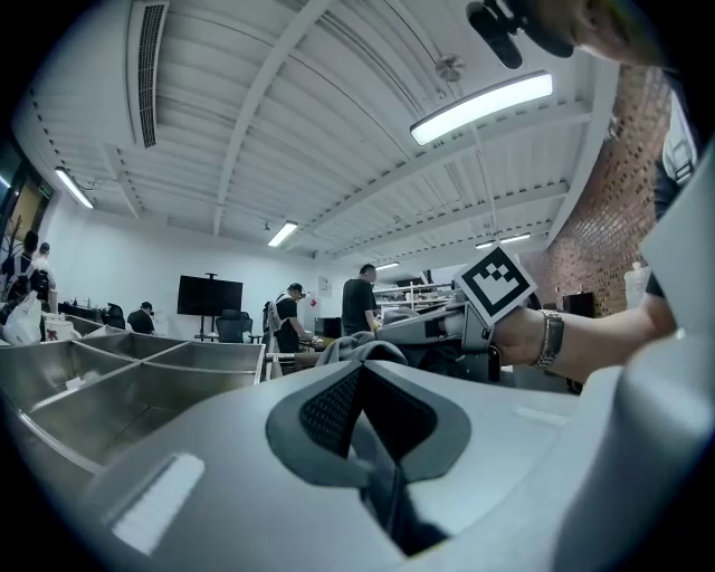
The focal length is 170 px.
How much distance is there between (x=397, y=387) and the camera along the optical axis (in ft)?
0.231

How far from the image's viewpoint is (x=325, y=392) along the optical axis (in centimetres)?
6.7

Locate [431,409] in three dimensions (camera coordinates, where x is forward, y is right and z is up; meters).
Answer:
(0.053, 0.028, -0.052)

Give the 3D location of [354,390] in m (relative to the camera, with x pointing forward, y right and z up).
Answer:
(0.090, -0.004, -0.067)

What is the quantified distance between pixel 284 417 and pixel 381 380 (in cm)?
5.1

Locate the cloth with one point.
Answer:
(348, 348)

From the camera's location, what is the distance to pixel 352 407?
0.087 metres

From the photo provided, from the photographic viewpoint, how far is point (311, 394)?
2.45 inches

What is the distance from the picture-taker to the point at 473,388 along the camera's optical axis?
6.1 cm

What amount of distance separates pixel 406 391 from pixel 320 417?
0.041 metres

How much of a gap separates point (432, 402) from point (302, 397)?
54 mm

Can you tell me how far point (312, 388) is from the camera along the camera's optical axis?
0.067 metres

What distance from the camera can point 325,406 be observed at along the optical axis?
0.067 m

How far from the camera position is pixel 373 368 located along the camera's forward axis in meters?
0.090
